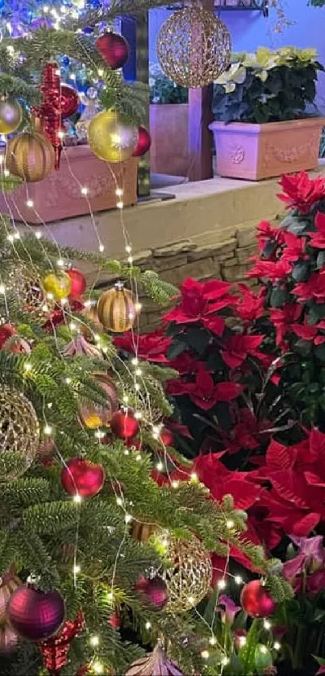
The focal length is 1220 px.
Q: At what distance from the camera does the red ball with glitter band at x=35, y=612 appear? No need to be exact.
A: about 161 centimetres
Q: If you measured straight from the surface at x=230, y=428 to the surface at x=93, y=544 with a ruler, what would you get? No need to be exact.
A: about 106 centimetres
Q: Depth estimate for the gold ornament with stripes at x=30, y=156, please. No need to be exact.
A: about 192 centimetres
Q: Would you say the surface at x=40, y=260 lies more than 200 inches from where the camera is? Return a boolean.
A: false
